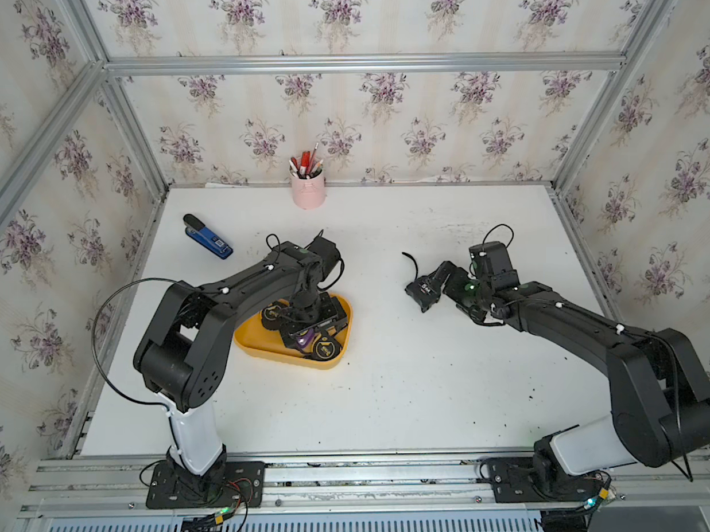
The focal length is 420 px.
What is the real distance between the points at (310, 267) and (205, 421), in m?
0.265
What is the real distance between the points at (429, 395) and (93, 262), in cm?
79.9
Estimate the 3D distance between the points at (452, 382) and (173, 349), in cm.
60.1
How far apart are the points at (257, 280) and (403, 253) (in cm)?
55.9
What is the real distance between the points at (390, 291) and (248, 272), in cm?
48.8
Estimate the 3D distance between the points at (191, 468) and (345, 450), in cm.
29.5
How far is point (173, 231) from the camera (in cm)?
112.4
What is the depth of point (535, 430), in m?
0.815
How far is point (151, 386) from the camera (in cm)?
51.4
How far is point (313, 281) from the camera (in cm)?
69.8
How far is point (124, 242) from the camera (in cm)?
108.8
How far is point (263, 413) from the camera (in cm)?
83.1
